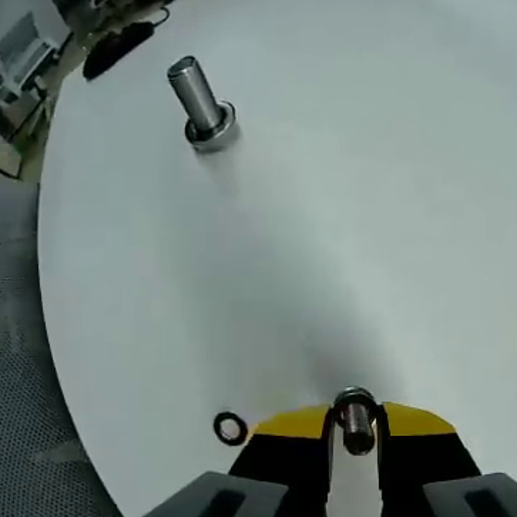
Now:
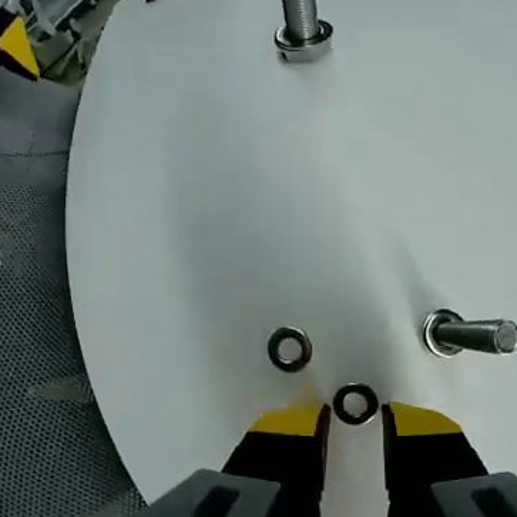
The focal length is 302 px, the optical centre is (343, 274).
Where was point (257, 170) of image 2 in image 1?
[182, 275]
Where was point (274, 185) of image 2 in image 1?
[197, 289]
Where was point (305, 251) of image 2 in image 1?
[229, 348]
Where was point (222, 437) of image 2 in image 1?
hidden
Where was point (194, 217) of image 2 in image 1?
[140, 322]
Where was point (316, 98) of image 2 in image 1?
[226, 192]
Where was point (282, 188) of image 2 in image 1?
[204, 291]
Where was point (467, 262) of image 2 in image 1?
[376, 339]
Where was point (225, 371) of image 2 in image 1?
[186, 447]
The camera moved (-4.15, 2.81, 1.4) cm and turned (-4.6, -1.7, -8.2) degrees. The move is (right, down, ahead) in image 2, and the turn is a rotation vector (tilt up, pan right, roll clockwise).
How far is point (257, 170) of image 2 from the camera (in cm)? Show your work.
Match in image 1: (182, 275)
Lens distortion: too large to triangulate
Depth by eye ~ 14.1 cm
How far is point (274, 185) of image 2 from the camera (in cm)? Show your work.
Match in image 1: (197, 289)
Lens distortion: too large to triangulate
Depth by eye ~ 14.0 cm
